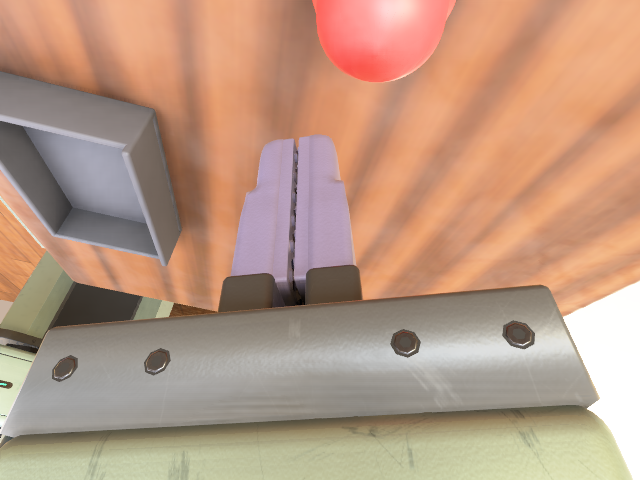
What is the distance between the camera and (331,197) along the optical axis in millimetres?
95

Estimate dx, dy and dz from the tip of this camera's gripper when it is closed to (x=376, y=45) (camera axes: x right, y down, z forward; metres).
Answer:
(0.021, -0.037, -0.020)

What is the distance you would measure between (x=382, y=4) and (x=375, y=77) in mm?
22

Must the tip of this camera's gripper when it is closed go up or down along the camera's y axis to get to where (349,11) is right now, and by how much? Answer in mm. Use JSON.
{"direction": "up", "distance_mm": 45}

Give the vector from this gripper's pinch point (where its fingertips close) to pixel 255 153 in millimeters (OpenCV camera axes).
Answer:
(-39, -38, 124)

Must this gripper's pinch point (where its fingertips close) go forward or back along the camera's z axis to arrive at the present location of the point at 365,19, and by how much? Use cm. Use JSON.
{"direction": "back", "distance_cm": 2.3}

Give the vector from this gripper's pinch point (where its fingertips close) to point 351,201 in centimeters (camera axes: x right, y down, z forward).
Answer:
(2.8, -0.9, 15.1)

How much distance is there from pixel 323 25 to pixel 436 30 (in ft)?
0.114

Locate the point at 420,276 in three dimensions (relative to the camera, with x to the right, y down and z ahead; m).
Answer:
(0.096, 0.035, 0.360)

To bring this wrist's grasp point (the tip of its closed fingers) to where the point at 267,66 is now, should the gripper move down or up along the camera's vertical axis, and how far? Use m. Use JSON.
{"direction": "up", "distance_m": 0.071}

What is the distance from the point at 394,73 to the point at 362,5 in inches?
0.90

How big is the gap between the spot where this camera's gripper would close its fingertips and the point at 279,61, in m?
0.099

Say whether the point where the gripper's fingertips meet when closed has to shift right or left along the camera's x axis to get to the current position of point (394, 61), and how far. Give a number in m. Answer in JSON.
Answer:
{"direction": "right", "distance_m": 0.027}

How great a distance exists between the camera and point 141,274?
0.451m

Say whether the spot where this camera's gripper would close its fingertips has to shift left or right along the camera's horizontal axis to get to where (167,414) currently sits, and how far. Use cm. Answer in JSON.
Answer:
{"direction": "left", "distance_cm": 2.0}

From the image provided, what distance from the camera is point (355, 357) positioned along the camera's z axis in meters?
0.062

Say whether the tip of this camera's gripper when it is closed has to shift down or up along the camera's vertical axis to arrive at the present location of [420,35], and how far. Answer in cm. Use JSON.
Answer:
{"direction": "up", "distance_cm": 4.0}

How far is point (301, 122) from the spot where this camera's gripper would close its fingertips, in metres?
0.109

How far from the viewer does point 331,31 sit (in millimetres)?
115

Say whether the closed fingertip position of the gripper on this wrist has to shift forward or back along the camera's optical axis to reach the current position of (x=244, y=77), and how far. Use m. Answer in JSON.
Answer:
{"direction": "forward", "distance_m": 0.076}
